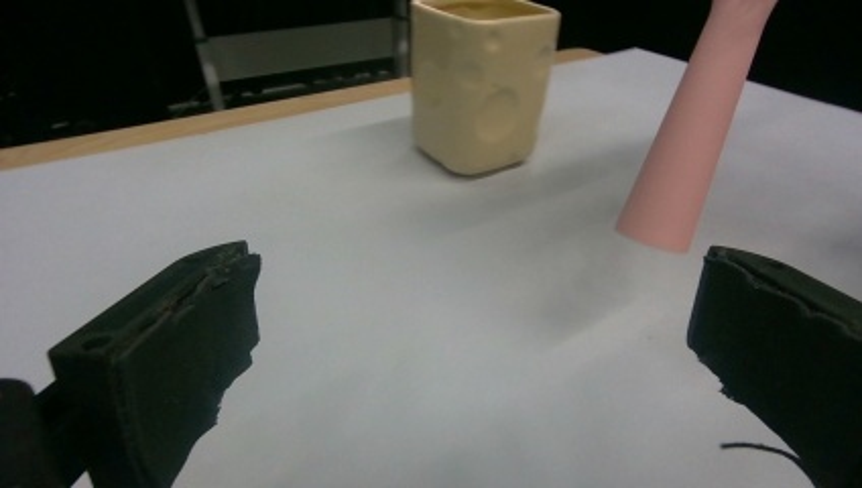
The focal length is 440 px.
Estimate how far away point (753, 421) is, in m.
0.186
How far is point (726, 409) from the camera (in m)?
0.190
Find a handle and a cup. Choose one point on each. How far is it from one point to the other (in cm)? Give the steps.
Handle: pixel (692, 131), depth ≈ 16.8 cm
Cup: pixel (482, 82), depth ≈ 28.5 cm
Difference in the image plane ≈ 9.1 cm
Depth difference = 28.5 - 16.8 = 11.7 cm
Total distance = √(difference in the image plane² + depth difference²) = √(9.1² + 11.7²) = 14.8 cm
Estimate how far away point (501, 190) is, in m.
0.325
